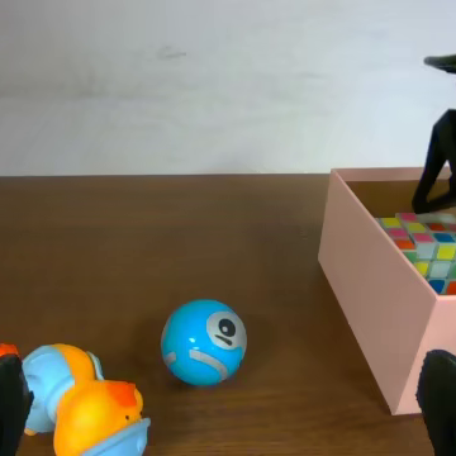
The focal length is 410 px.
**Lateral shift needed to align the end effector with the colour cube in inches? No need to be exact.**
right by 7

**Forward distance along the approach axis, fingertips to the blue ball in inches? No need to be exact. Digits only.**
5

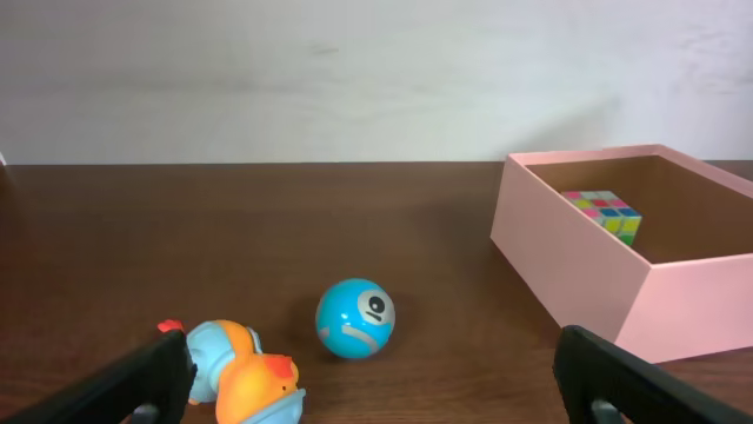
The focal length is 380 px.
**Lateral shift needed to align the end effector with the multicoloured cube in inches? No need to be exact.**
right by 9

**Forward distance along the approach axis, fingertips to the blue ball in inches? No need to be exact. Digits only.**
5

